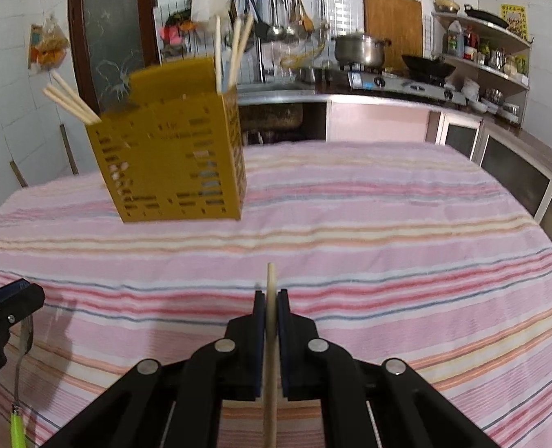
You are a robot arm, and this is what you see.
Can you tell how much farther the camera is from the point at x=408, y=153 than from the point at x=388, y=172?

Depth difference is 50 millimeters.

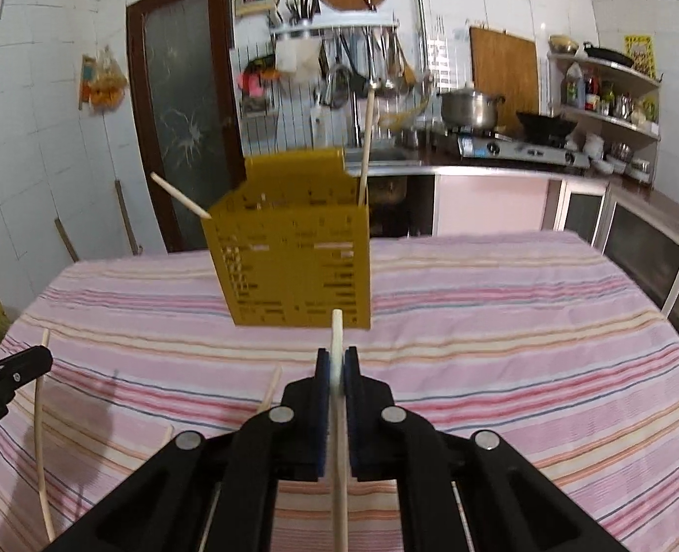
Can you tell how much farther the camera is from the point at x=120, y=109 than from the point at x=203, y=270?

Depth difference is 795 millimeters.

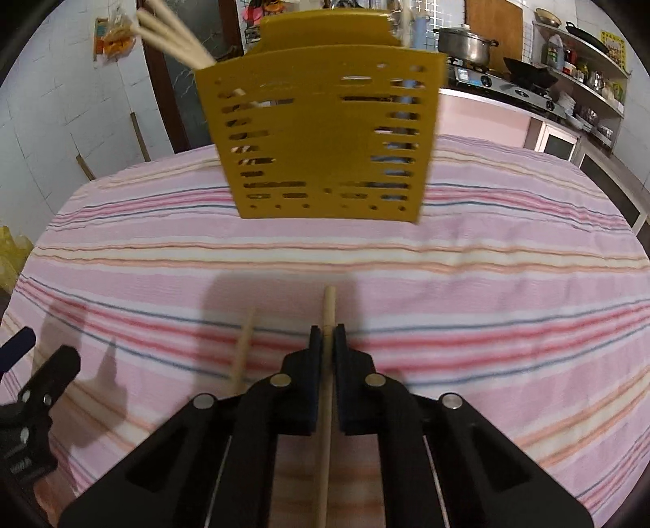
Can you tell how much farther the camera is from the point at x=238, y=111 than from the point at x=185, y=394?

Depth difference is 20 millimeters.

